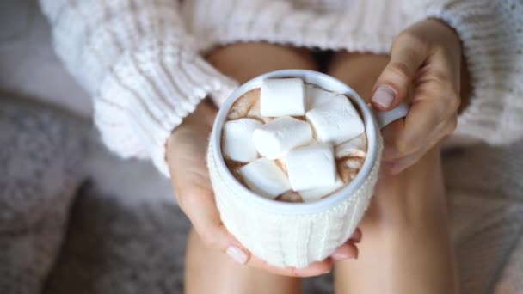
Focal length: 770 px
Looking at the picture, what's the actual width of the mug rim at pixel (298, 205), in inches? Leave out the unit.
3.7
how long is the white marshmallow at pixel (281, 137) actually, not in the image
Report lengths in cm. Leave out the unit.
3.3
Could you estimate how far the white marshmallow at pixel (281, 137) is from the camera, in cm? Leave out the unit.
43.8
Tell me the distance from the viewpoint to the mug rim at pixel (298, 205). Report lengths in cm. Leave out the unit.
42.9
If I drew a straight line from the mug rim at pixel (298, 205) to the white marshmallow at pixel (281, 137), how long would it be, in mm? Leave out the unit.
41
